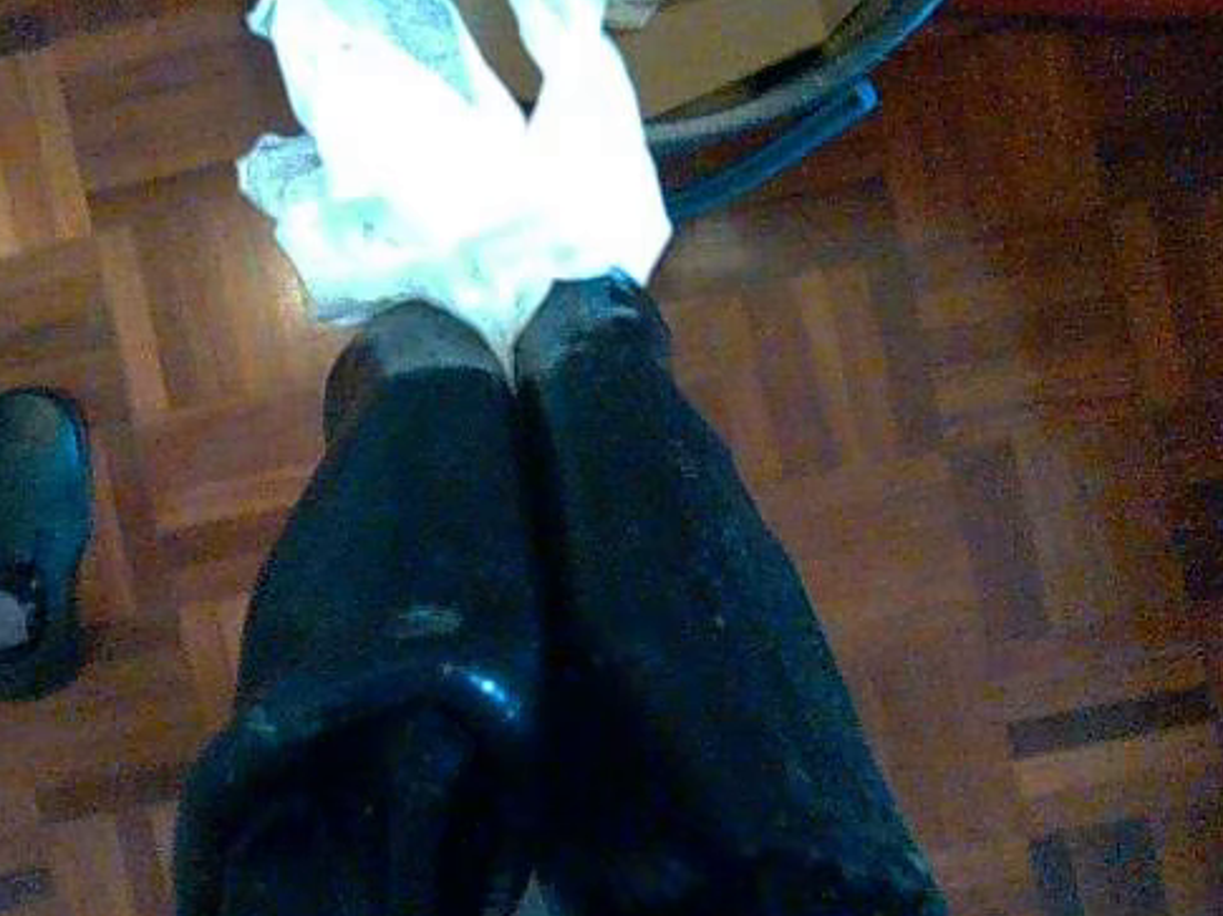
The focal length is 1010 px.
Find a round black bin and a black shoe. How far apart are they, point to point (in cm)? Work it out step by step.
Round black bin: at (795, 107), depth ≈ 36.7 cm
Black shoe: at (34, 460), depth ≈ 65.0 cm
Gap in the image plane ≈ 42.8 cm
Depth gap = 65.0 - 36.7 = 28.3 cm
Straight-line distance = √(gap in the image plane² + depth gap²) = √(42.8² + 28.3²) = 51.3 cm
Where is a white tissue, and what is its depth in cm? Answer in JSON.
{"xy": [419, 190], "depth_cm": 8.9}
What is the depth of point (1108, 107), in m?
0.61
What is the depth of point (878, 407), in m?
0.64
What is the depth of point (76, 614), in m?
0.68
